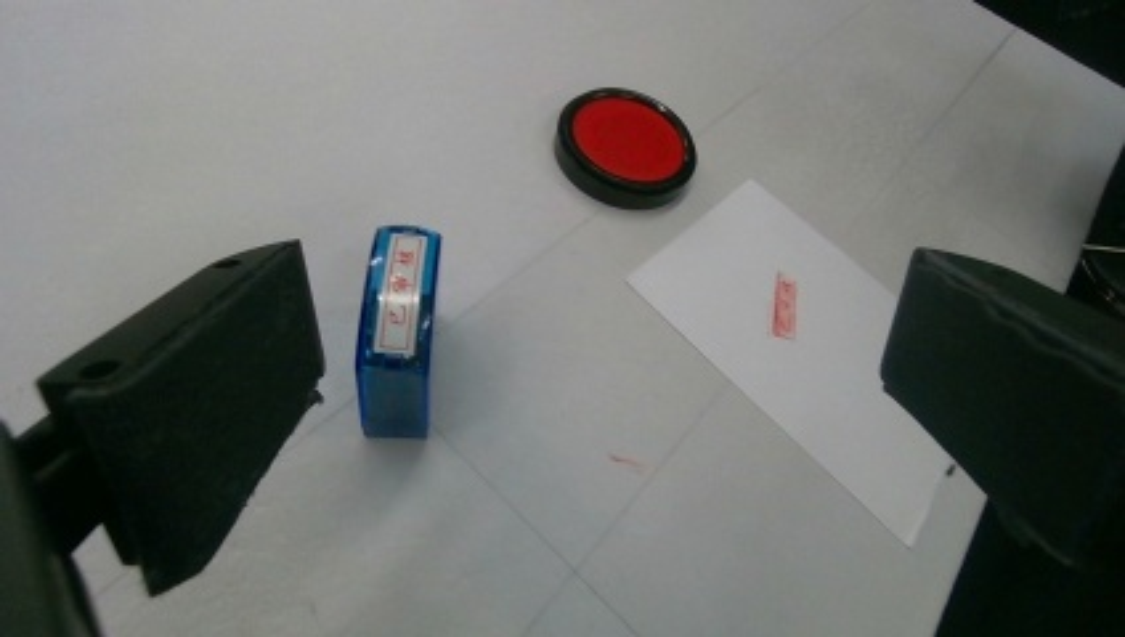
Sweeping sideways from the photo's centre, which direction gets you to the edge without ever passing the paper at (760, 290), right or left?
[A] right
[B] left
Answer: B
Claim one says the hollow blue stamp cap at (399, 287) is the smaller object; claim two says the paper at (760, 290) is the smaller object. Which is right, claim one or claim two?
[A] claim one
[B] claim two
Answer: A
